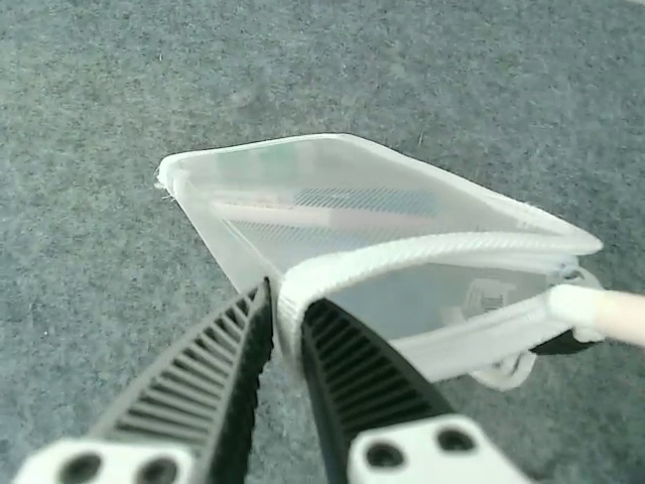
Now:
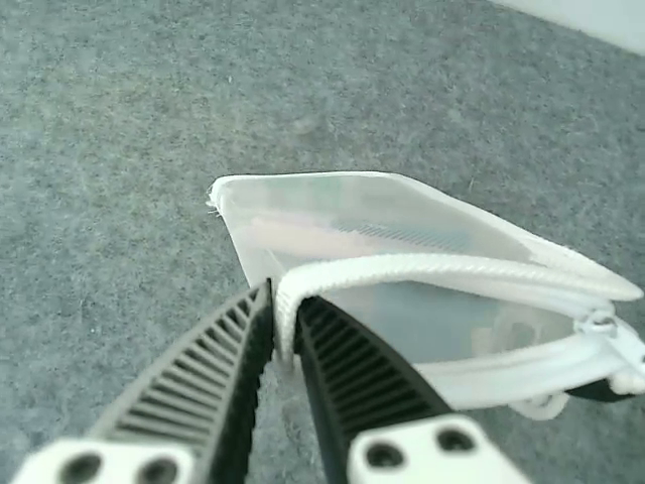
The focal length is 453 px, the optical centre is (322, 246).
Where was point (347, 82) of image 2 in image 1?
[283, 48]
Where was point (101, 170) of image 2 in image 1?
[35, 168]
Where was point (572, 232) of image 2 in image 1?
[527, 177]
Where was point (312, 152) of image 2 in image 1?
[254, 125]
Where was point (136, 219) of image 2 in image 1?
[78, 214]
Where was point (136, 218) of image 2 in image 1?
[77, 213]
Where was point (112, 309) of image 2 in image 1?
[63, 308]
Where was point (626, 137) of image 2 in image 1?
[576, 75]
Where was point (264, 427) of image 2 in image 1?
hidden
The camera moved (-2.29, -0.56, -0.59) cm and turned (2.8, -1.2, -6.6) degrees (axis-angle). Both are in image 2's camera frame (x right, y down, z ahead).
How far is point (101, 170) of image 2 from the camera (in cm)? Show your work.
Match in image 1: (35, 168)
Lens distortion: small
Without the rotation = (35, 168) rotated by (-2.8, 1.2, 6.6) degrees = (60, 160)
Shift in x = 60 − 101 = -41 px
Pixels from centre = 60 − 322 = -262 px
Depth = (focal length × move right − pixels from centre × move ahead) ÷ shift = (453 × (-2.29) − (-262) × (-0.59)) ÷ (-41) = (-1037.37 − 154.58) ÷ (-41) = -1191.95 ÷ (-41) = 29.1 cm
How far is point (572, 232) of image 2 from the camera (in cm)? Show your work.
Match in image 1: (527, 177)
Lens distortion: small
Without the rotation = (527, 177) rotated by (-2.8, 1.2, 6.6) degrees = (543, 223)
Shift in x = 543 − 572 = -29 px
Pixels from centre = 543 − 322 = 221 px
Depth = (focal length × move right − pixels from centre × move ahead) ÷ shift = (453 × (-2.29) − 221 × (-0.59)) ÷ (-29) = (-1037.37 − (-130.39)) ÷ (-29) = -906.98 ÷ (-29) = 31.3 cm
